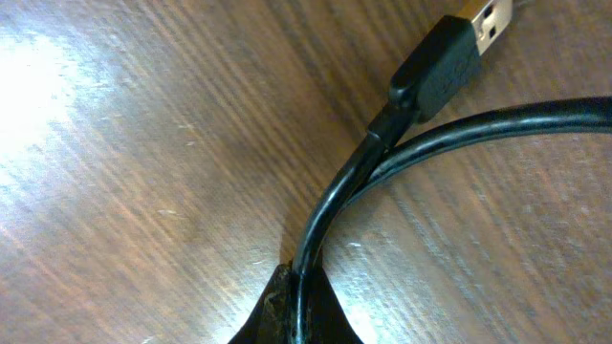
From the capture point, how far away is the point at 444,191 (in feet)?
0.286

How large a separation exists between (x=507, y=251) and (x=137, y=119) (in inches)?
4.48

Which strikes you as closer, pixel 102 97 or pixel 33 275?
pixel 102 97

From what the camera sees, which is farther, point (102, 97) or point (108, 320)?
point (108, 320)

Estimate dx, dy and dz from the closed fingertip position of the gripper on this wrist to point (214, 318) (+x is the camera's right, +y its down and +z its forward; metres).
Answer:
(-0.030, 0.016, 0.010)

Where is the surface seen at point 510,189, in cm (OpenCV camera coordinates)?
(5.7, 0.5, 8.6)

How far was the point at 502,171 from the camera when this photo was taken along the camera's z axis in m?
0.084

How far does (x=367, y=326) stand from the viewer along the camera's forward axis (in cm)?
10.2

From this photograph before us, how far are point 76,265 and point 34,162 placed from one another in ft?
0.118

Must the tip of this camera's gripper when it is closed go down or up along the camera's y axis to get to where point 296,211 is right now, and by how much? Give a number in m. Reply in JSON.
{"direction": "up", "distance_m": 0.022}

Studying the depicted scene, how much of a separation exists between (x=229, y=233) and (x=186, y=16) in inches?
2.40

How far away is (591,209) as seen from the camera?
3.38 inches

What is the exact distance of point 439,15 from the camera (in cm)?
7.4

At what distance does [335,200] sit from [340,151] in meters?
0.015

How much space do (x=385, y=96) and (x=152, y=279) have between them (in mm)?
93

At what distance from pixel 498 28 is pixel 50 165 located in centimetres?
12.7

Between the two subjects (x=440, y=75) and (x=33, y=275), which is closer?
(x=440, y=75)

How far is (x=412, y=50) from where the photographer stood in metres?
0.076

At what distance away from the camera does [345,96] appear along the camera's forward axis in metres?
0.081

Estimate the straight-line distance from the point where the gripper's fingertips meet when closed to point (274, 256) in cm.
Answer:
1.2

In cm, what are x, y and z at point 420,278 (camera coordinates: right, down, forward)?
(3.5, 3.3, 9.6)

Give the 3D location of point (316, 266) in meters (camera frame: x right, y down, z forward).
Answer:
(0.003, 0.027, 0.091)

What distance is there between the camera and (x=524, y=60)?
7.6 cm

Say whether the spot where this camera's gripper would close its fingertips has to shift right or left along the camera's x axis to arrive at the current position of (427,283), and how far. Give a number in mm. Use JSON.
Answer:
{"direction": "right", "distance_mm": 39}

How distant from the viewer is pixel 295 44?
0.078 metres
